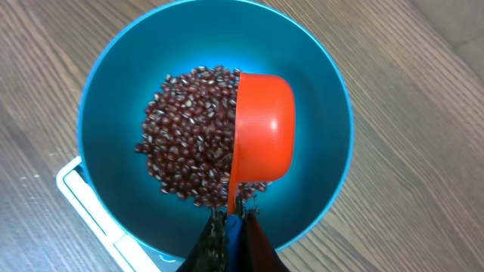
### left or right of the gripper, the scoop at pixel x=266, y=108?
Right

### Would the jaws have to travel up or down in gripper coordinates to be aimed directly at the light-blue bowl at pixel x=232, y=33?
Up

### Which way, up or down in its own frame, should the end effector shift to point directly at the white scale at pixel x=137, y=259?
Down

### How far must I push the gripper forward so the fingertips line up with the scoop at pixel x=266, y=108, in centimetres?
~4.0 centimetres

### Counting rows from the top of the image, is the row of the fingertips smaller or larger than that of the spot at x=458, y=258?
Smaller

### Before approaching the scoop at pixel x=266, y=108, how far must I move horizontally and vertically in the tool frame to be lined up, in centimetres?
Right by 1.2 centimetres, then up by 3.4 centimetres

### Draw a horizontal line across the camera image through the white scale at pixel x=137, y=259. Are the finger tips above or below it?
Above

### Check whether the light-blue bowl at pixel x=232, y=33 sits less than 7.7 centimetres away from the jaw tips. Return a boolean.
False

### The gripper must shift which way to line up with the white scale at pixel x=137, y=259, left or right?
Left

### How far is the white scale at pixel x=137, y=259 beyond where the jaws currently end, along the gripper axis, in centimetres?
~7.4 centimetres

